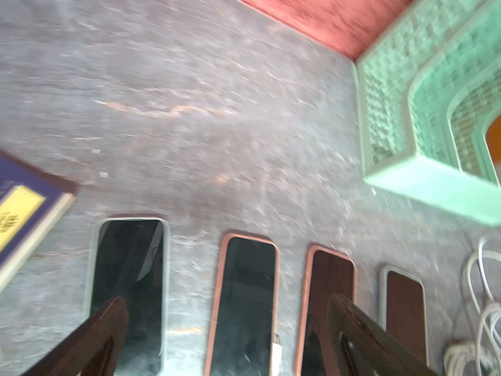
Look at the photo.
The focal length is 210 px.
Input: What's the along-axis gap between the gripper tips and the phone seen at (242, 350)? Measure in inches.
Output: 2.7
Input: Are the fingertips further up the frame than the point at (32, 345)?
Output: yes
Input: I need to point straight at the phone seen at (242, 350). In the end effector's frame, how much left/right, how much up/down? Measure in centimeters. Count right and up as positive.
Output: [1.7, -16.6]
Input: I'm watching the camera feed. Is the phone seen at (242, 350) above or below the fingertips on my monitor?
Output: below
